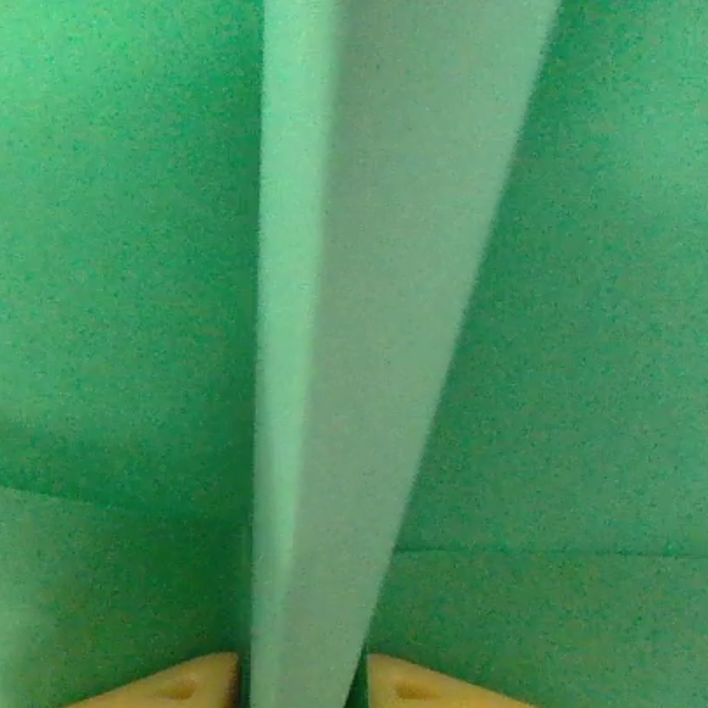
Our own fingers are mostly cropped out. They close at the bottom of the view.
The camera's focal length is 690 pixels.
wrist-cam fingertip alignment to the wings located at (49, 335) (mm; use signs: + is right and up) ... [-27, 49]
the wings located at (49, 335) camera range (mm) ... 74
